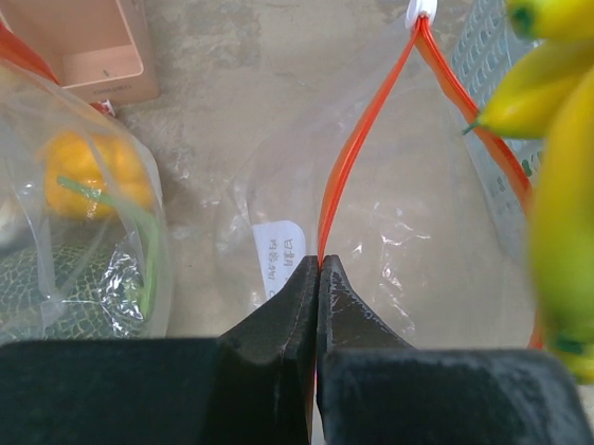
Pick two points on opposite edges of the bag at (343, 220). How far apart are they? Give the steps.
True size ≈ 25.2 cm
Edges: (219, 271), (473, 167)
Size in the image = sqrt((473 - 219)^2 + (271 - 167)^2) = 274 px
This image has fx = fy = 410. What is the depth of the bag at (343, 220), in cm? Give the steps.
Distance = focal length * true size / size in the image = 410 * 25.2 / 274 = 37.7 cm
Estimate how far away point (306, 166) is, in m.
0.38
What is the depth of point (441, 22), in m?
0.43
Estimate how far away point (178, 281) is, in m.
0.34
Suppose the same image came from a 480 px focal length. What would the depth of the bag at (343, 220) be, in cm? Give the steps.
Distance = focal length * true size / size in the image = 480 * 25.2 / 274 = 44.1 cm
